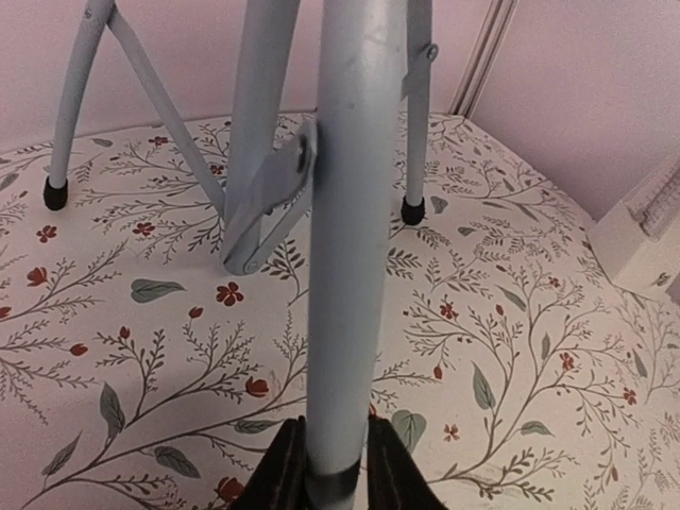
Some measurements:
1. How far must you still advance to be level with the white pyramid metronome? Roughly is fine.
About 22 centimeters.
2. To aim at the leg @ x=362, y=32, where should the TCP go, across and up or down? Roughly is fine.
Right by 0 centimeters, up by 10 centimeters.
3. Must the end effector translate rightward to align with the white pyramid metronome? Yes or no?
Yes.
4. Estimate the distance from the camera to the leg @ x=362, y=32. Roughly is fine.
About 5 centimeters.
